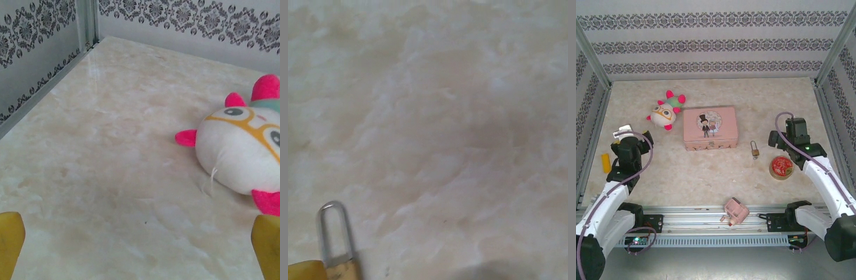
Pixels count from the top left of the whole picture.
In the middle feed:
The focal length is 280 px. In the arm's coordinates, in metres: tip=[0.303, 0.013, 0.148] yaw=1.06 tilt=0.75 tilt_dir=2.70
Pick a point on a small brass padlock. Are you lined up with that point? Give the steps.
Small brass padlock: at (341, 274)
Spot straight below the gripper: (472, 264)
Error right in the picture ~ -0.103 m
Error up in the picture ~ -0.008 m
Picture right, in the arm's axes = (cos(yaw), sin(yaw)) = (cos(1.06), sin(1.06)) = (0.489, 0.872)
Picture up, in the arm's axes = (-sin(yaw), cos(yaw)) = (-0.872, 0.489)
Move = error right * picture right + error up * picture up = -0.103 * (0.489, 0.872) + (-0.008) * (-0.872, 0.489) = (-0.043, -0.094) m
Target = tip + move = (0.303, 0.013) + (-0.043, -0.094) = (0.260, -0.081) m
Distance to move = sqrt((-0.043)**2 + (-0.094)**2) = 0.103 m
Lined up (within 0.02 m)? 0.103 >= 0.02, so no
